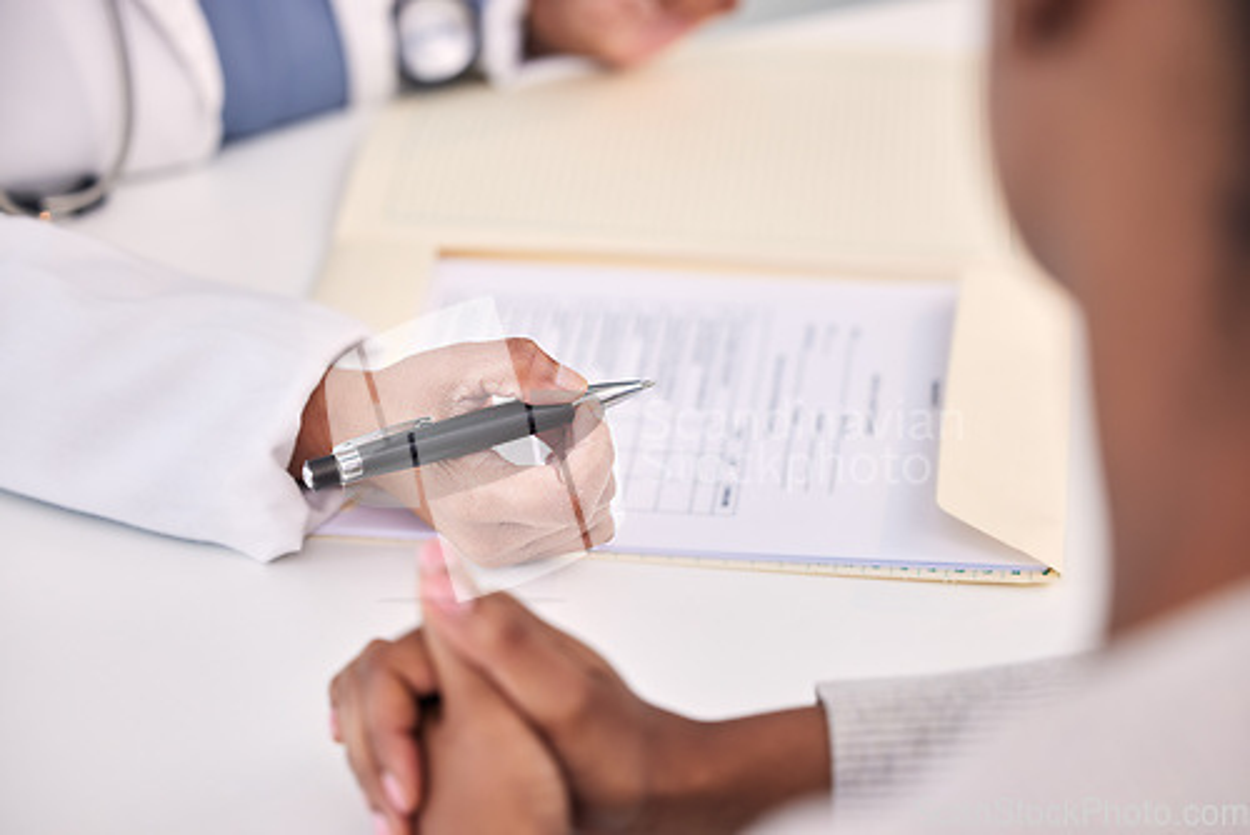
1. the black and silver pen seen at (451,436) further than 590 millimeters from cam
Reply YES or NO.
YES
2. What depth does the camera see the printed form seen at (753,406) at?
approximately 95.0 centimeters
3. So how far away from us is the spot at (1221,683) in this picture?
approximately 60.2 centimeters
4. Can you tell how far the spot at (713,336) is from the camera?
approximately 99.5 centimeters
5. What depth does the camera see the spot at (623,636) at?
approximately 87.1 centimeters
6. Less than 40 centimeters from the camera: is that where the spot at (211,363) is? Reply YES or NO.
NO
